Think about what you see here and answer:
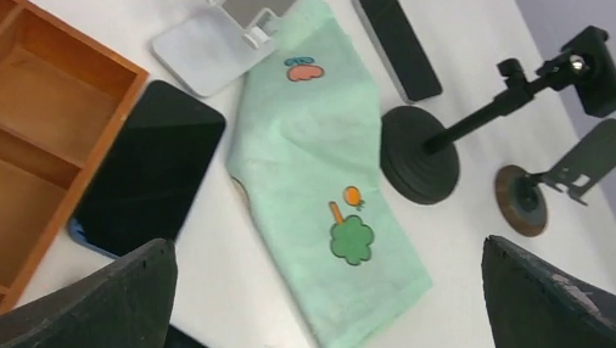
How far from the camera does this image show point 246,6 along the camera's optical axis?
43.4cm

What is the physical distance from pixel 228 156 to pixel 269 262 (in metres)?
0.094

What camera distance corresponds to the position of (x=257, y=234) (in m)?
0.431

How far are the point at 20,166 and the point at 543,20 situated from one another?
2.724ft

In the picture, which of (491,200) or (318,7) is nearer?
(318,7)

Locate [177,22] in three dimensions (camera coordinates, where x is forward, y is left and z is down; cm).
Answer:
(46.7, 11.4, -13.3)

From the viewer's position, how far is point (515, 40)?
79.2 centimetres

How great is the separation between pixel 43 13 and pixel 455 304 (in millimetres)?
435

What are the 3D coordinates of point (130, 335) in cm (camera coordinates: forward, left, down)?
(11.5, 3.8, 3.5)

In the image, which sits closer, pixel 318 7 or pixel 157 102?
pixel 157 102

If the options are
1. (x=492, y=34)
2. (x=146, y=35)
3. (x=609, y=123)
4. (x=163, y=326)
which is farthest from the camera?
(x=492, y=34)

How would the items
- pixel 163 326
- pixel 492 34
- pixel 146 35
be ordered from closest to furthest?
1. pixel 163 326
2. pixel 146 35
3. pixel 492 34

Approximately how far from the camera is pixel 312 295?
1.394 ft

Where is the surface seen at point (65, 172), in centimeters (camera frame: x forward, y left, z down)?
(34.1, 15.4, -0.1)

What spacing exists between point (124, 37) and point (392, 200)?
0.940 ft

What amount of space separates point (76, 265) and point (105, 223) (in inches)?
1.30

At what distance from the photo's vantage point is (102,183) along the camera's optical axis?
37.4cm

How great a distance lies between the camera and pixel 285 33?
0.511 meters

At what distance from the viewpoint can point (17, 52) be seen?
0.381 m

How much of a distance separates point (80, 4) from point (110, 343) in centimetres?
38.7

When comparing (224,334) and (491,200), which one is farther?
(491,200)

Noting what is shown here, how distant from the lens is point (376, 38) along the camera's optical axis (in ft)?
1.961

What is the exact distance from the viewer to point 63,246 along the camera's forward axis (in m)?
0.352
